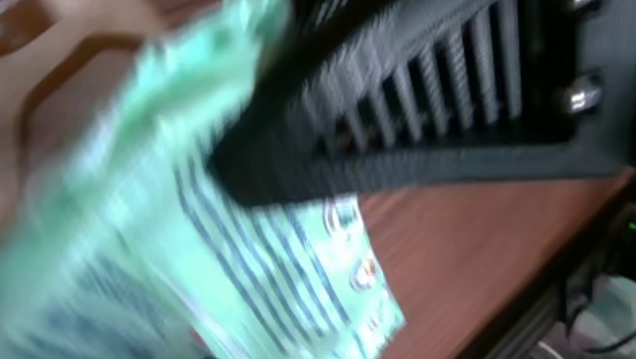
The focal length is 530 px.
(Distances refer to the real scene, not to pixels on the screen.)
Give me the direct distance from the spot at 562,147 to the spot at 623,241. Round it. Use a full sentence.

Taking depth into account, the spot at 562,147 and the spot at 623,241 are 46 cm apart.

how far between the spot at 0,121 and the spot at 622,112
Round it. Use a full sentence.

The distance of the spot at 0,121 from the spot at 622,112 is about 15 cm.

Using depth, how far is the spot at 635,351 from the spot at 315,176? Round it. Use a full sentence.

distance from the spot at 635,351 to the spot at 315,176 is roughly 153 cm

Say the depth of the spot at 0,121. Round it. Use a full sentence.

The spot at 0,121 is at a depth of 15 cm.

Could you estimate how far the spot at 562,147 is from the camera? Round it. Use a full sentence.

The camera sees the spot at 562,147 at a depth of 9 cm.

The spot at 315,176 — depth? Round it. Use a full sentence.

Looking through the camera, the spot at 315,176 is about 9 cm away.

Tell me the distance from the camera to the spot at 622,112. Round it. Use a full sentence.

From the lens, the spot at 622,112 is about 8 cm away.

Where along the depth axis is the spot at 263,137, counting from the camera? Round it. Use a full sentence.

Judging by eye, the spot at 263,137 is 8 cm from the camera.

